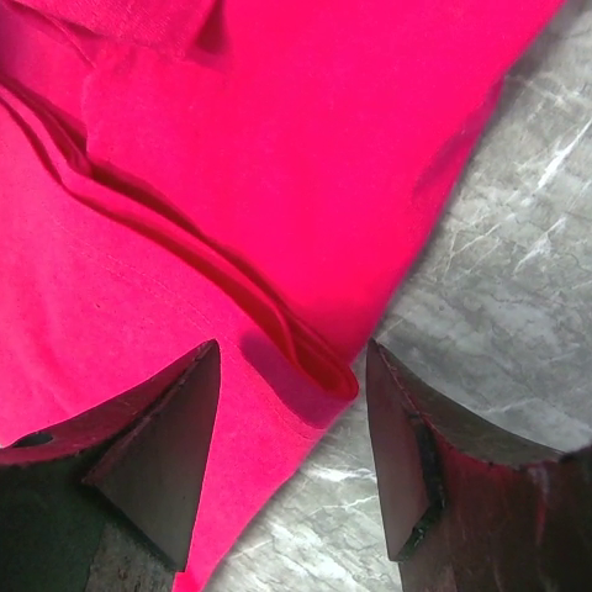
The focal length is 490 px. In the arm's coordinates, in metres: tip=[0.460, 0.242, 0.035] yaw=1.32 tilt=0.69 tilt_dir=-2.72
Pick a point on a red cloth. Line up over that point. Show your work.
Red cloth: pixel (141, 188)
Where the gripper would land: (293, 351)
Offset right in the image: about -0.057 m
Offset up in the image: about 0.046 m
Image right, in the arm's axes = (cos(yaw), sin(yaw)) = (cos(1.32), sin(1.32)) = (0.248, 0.969)
Image up, in the arm's axes = (-sin(yaw), cos(yaw)) = (-0.969, 0.248)
Move = offset right * image right + offset up * image up = -0.057 * (0.248, 0.969) + 0.046 * (-0.969, 0.248) = (-0.059, -0.044) m
Target = tip + move = (0.460, 0.242) + (-0.059, -0.044) = (0.401, 0.198) m
Distance to move = sqrt((-0.059)^2 + (-0.044)^2) = 0.074 m
Lined up before the move (within 0.02 m)? 0.074 >= 0.02, so no
